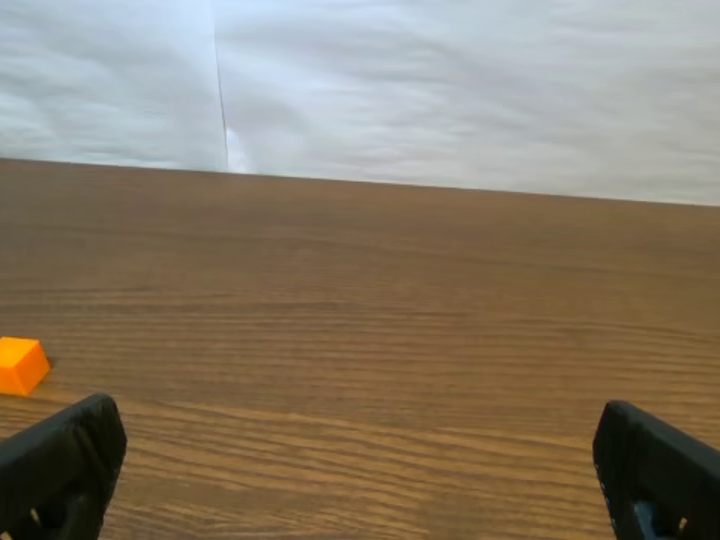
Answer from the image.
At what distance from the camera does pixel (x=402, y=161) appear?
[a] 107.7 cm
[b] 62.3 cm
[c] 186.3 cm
[b]
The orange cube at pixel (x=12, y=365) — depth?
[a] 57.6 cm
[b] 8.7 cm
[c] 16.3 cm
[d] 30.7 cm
[d]
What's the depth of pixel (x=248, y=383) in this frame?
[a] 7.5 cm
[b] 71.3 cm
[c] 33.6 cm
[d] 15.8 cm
[c]
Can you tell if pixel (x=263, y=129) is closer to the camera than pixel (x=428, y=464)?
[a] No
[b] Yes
[a]
